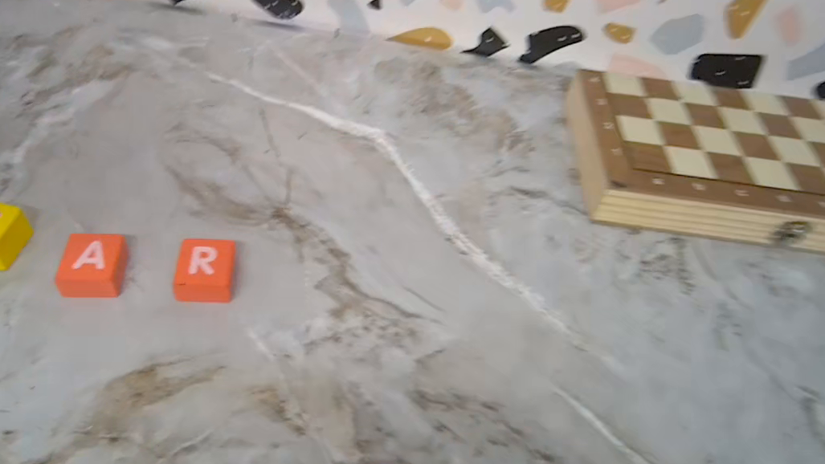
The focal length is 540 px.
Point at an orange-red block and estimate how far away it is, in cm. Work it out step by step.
Pixel: (204, 270)
Edges: (202, 301), (206, 240)
Apparent span = √((206 - 202)² + (301 - 240)²) = 61 px
Actual span ≈ 3.2 cm
Distance = focal length · actual span / apparent span = 540 · 3.2 / 61 = 28.3 cm
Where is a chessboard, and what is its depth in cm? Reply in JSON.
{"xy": [702, 160], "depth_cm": 34.3}
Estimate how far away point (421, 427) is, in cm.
25.7
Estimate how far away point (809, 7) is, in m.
0.422
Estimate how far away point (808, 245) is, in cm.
33.7
